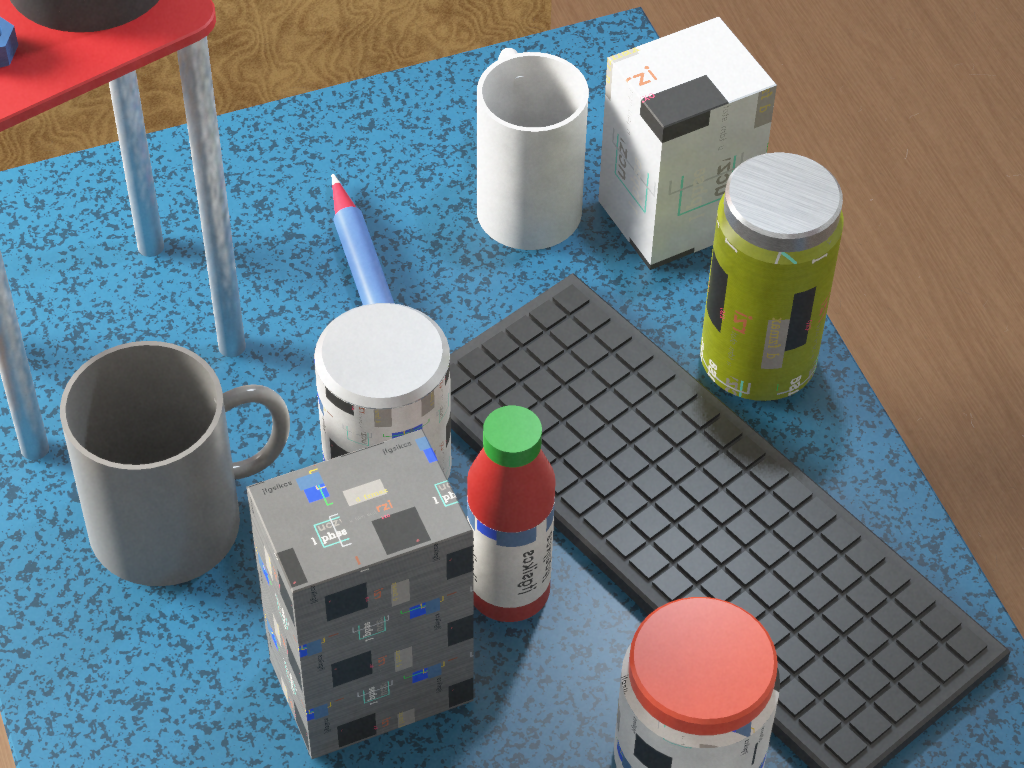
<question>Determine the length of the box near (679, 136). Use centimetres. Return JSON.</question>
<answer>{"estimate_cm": 15}</answer>
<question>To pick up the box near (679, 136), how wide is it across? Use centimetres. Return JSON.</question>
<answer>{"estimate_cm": 10}</answer>
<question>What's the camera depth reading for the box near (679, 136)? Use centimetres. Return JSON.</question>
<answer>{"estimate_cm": 134}</answer>
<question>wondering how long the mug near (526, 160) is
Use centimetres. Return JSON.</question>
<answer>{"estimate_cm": 12}</answer>
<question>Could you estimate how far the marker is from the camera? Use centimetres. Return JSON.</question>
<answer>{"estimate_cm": 141}</answer>
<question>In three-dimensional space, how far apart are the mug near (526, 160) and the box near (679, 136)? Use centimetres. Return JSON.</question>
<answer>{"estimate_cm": 10}</answer>
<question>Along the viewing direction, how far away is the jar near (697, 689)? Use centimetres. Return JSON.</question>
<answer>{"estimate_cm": 112}</answer>
